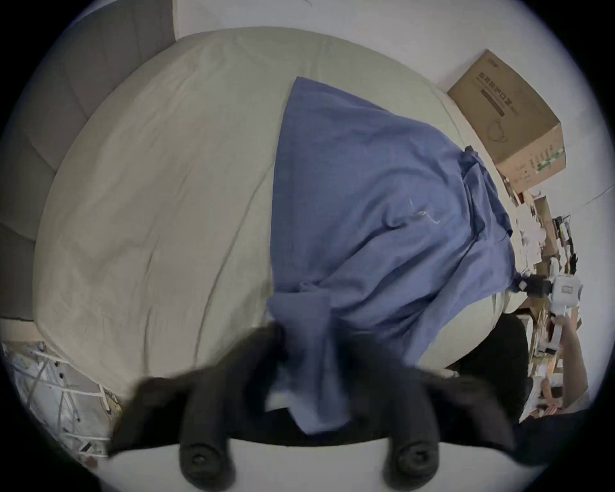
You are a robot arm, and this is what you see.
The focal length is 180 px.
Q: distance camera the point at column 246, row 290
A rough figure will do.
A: 6 inches
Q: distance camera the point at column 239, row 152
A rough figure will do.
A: 8 inches
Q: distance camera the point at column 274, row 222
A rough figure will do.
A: 7 inches
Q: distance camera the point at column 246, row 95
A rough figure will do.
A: 9 inches
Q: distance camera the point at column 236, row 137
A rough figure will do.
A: 8 inches
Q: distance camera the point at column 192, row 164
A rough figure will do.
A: 7 inches
